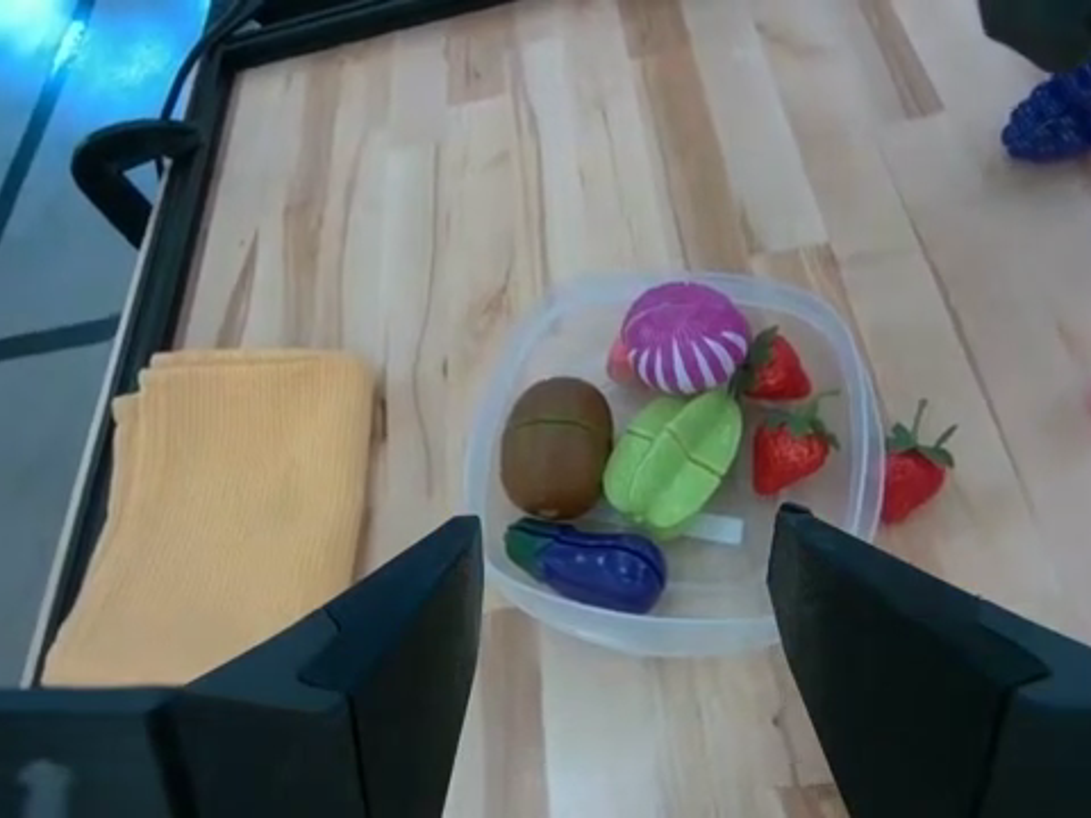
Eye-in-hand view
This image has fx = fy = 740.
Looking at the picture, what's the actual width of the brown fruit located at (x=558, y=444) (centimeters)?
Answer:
~4.8 cm
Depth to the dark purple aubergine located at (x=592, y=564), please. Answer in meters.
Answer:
~0.305 m
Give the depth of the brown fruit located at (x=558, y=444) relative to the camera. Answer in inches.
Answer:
~12.5 in
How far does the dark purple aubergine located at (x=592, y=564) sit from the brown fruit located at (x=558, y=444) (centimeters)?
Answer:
~5.3 cm
